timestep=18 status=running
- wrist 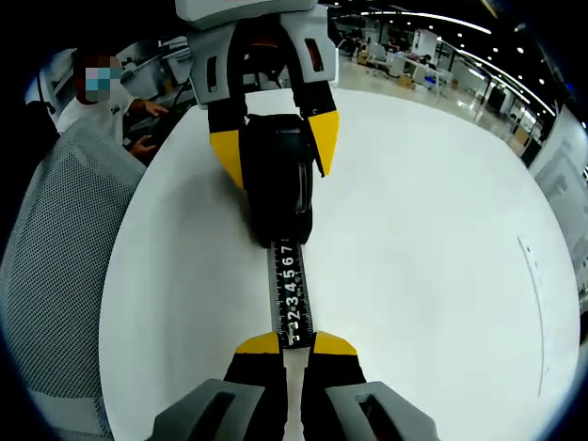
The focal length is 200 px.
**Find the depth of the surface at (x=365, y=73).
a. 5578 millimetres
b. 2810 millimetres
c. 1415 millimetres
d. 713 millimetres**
b

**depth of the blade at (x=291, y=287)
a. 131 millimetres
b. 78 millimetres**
a

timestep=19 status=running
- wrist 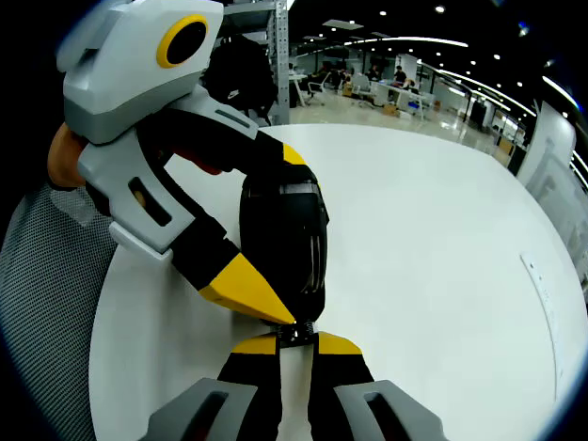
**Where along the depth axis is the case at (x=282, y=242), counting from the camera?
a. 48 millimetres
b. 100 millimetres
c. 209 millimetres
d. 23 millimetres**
b

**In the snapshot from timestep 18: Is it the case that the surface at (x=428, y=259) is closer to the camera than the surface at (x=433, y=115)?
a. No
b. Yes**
b

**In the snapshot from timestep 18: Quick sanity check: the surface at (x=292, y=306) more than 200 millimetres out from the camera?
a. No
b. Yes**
a

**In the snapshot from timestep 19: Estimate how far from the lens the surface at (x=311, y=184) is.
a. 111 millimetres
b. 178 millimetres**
a

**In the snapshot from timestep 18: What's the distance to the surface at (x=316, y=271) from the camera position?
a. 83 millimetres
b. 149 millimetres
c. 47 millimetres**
b

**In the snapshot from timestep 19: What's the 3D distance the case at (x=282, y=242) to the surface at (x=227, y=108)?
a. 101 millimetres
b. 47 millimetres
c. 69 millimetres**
a

